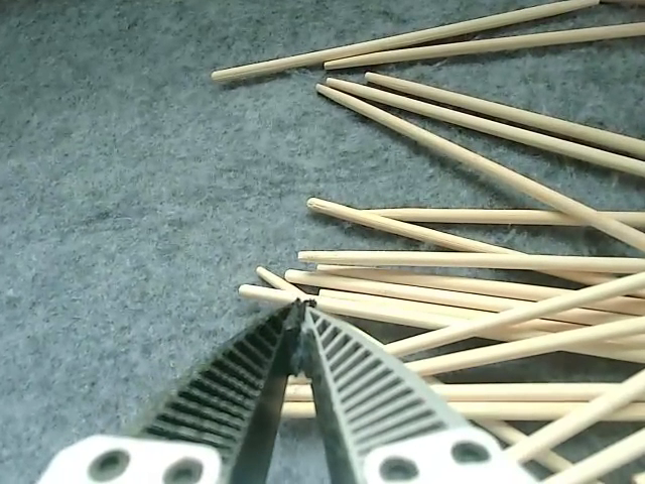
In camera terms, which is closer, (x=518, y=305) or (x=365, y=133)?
(x=518, y=305)

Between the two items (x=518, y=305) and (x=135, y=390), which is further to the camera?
(x=135, y=390)

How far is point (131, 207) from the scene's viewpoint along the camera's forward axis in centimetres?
23.2

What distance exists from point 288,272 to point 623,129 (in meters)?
0.151

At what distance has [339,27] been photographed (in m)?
0.249

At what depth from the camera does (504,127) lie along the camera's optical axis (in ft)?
0.645

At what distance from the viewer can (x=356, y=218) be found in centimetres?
19.4

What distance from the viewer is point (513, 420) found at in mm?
154

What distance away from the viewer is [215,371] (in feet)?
0.327

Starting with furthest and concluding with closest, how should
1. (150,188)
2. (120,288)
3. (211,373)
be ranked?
1. (150,188)
2. (120,288)
3. (211,373)

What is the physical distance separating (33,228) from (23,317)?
0.049m

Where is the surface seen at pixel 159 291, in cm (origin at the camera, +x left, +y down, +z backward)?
(7.4, 2.3, -20.8)

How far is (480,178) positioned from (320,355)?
0.121m

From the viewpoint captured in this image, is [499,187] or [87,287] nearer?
[499,187]

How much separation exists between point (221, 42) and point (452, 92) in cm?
13.8

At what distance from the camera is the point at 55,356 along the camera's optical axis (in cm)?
20.7

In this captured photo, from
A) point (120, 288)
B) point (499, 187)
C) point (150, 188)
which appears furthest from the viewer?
point (150, 188)

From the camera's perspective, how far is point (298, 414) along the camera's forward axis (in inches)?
6.40

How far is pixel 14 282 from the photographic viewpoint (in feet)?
0.752

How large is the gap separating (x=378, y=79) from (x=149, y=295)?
0.150m

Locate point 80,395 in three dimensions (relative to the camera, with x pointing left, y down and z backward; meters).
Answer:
(0.104, 0.066, -0.197)

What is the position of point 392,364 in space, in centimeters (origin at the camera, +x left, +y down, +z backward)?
(-1.6, 2.8, -10.2)

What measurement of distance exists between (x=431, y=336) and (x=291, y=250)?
0.235 feet
